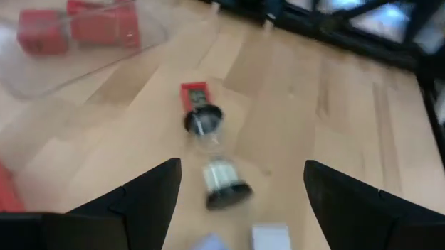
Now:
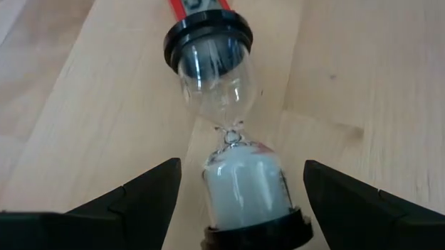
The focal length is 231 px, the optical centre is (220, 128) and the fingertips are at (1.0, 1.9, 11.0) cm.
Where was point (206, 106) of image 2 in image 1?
[204, 144]
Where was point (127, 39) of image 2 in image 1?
[156, 110]
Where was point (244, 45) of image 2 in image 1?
[220, 119]
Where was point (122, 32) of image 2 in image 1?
[154, 106]
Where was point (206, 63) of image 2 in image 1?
[204, 125]
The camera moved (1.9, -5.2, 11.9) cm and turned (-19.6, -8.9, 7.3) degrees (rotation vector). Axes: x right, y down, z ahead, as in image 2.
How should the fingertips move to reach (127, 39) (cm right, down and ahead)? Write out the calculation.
In image 1: (156, 110)
Lens distortion: small
With the camera's turn undone = (156, 110) rotated by (19.6, 8.9, -7.3) degrees = (183, 34)
Disparity in x = 183 - 127 = 56 px
Pixels from centre = 183 - 220 = -37 px
Depth = (focal length * move right - pixels from centre * move ahead) / disparity = (231 * 1.9 - (-37) * 11.9) / 56 = (438.9 - (-440.3)) / 56 = 879.2 / 56 = 15.7 cm
Right of the camera = (x - centre x) * depth / focal length = (127 - 220) * 15.7 / 231 = -6.3 cm
Down from the camera = (y - centre y) * depth / focal length = (39 - 128) * 15.7 / 231 = -6.0 cm
From the fingertips = (right, down, depth) - fingertips = (-6.3, -6.0, 15.7) - (1.0, 1.9, 11.0) = (-7.3, -7.9, 4.7) cm
Would the fingertips close on that exact spot? no
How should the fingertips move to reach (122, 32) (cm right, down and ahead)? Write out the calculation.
In image 1: (154, 106)
Lens distortion: small
With the camera's turn undone = (154, 106) rotated by (19.6, 8.9, -7.3) degrees = (180, 30)
Disparity in x = 180 - 122 = 58 px
Pixels from centre = 180 - 220 = -40 px
Depth = (focal length * move right - pixels from centre * move ahead) / disparity = (231 * 1.9 - (-40) * 11.9) / 58 = (438.9 - (-476)) / 58 = 914.9 / 58 = 15.8 cm
Right of the camera = (x - centre x) * depth / focal length = (122 - 220) * 15.8 / 231 = -6.7 cm
Down from the camera = (y - centre y) * depth / focal length = (32 - 128) * 15.8 / 231 = -6.6 cm
From the fingertips = (right, down, depth) - fingertips = (-6.7, -6.6, 15.8) - (1.0, 1.9, 11.0) = (-7.7, -8.5, 4.8) cm
Would the fingertips close on that exact spot? no
